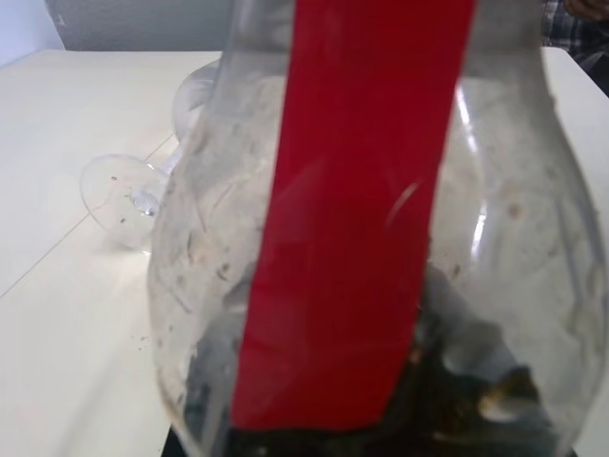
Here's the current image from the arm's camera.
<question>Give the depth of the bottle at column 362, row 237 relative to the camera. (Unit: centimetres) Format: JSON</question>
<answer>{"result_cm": 11.3}</answer>
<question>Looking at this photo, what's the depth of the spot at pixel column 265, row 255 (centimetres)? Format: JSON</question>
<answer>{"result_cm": 11.1}</answer>
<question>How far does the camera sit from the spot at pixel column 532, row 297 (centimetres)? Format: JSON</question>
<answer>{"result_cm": 11.2}</answer>
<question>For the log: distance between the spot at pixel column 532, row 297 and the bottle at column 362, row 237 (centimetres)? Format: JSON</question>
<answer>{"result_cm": 5.4}</answer>
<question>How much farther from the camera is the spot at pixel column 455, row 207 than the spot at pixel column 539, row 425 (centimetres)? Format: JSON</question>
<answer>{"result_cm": 4.0}</answer>
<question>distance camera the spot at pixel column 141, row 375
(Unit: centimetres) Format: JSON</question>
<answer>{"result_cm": 18.0}</answer>
